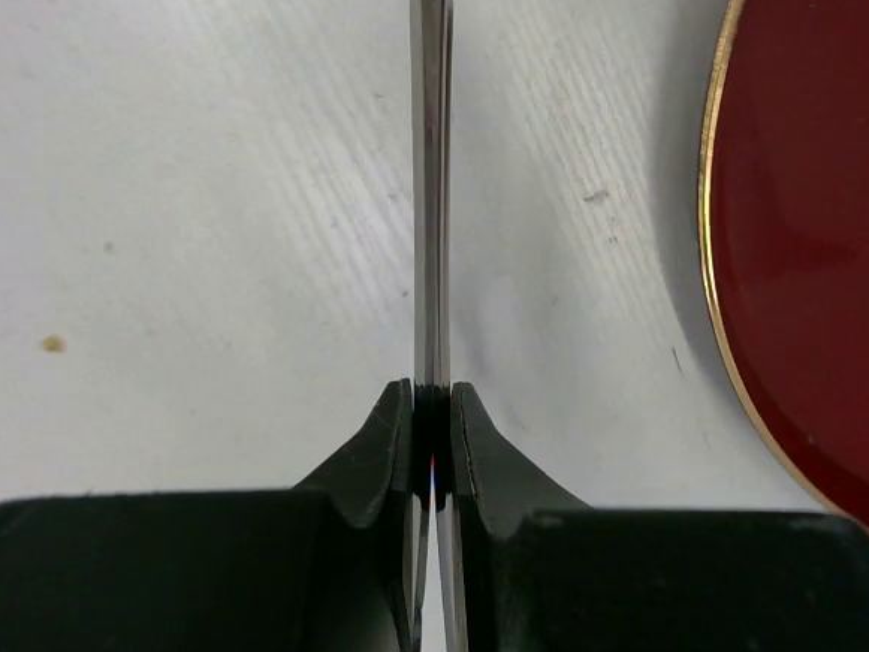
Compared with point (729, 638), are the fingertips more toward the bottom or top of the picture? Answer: The fingertips are closer to the top edge than point (729, 638).
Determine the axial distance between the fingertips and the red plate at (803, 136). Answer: The red plate at (803, 136) is 6.0 cm ahead.
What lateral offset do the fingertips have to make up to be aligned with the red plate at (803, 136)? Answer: 10.4 cm to the right, approximately.
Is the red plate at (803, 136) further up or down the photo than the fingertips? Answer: In the photo, the red plate at (803, 136) appears further up.
